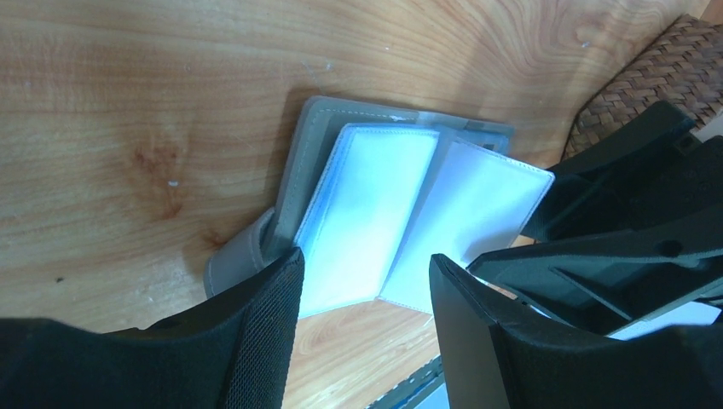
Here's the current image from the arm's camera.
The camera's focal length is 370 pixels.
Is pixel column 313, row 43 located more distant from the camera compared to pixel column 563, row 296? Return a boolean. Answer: false
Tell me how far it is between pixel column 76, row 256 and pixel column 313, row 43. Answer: approximately 8.9 cm
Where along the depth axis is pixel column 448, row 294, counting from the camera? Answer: approximately 10.9 cm
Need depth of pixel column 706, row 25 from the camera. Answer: approximately 33.2 cm
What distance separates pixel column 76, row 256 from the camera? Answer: approximately 9.8 cm
